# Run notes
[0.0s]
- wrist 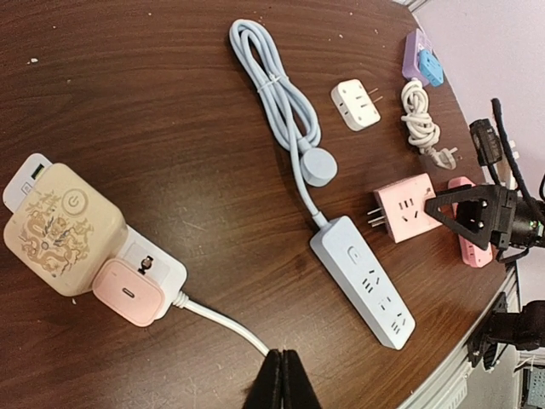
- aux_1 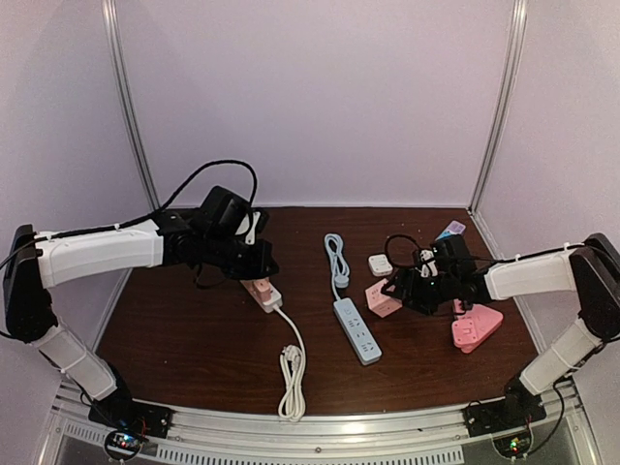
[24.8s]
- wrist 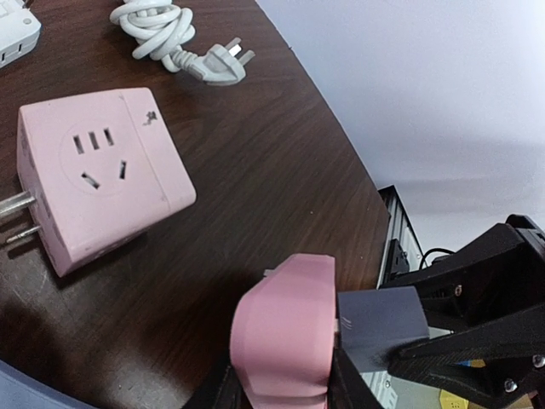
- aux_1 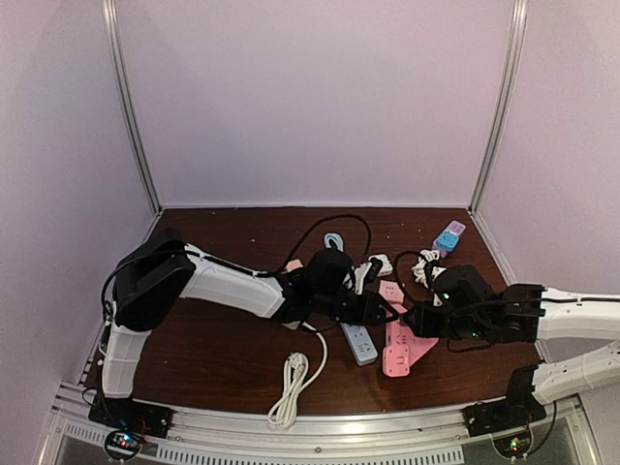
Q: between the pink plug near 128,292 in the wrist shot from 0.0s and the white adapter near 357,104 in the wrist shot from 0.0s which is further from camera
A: white adapter
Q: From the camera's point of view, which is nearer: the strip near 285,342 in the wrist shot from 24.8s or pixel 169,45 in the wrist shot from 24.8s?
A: strip near 285,342 in the wrist shot from 24.8s
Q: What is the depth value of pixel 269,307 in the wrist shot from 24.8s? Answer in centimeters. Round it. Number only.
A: 8
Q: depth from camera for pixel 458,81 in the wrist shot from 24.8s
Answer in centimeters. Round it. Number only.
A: 36
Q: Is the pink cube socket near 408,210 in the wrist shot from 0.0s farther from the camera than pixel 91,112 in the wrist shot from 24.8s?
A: yes
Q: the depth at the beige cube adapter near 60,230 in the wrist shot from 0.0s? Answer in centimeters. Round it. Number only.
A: 12
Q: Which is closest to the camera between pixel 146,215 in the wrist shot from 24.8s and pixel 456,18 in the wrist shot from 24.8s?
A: pixel 146,215 in the wrist shot from 24.8s
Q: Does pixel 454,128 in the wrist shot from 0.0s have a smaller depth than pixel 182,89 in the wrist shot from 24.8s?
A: no
